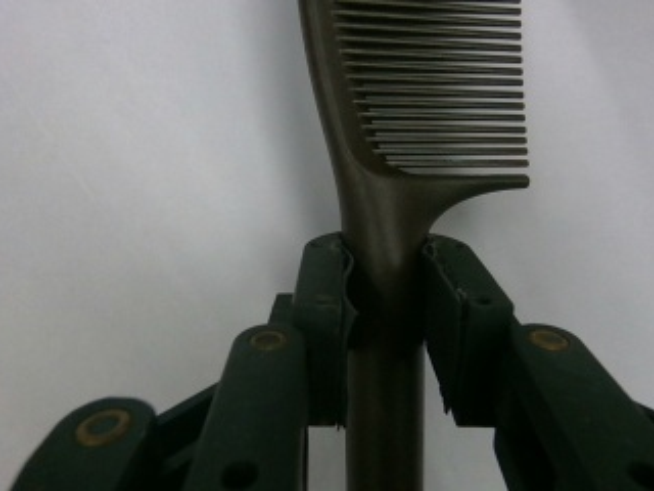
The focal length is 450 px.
Of the spot at pixel (37, 121) and the comb at (426, 93), which is a longer way from the camera? Use a full sentence.
=> Comparing the comb at (426, 93) and the spot at pixel (37, 121), the more distant object is the spot at pixel (37, 121).
Say the depth of the spot at pixel (48, 373). Use a full sentence.
=> Measured from the camera, the spot at pixel (48, 373) is 120 mm away.
The spot at pixel (526, 309) to the comb at (426, 93), how far? Use a full sentence.
=> distance from the spot at pixel (526, 309) to the comb at (426, 93) is roughly 77 mm
